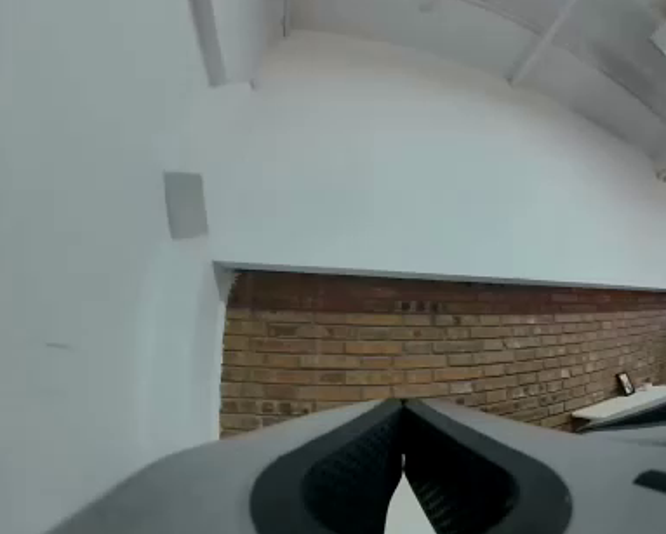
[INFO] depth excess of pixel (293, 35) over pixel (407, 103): 0.2m.
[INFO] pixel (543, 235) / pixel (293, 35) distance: 2.1m.
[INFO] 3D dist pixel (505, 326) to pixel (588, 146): 1.8m.
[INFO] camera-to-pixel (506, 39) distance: 1.3m.
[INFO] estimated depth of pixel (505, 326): 1.0m.
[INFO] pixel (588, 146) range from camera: 1.4m.
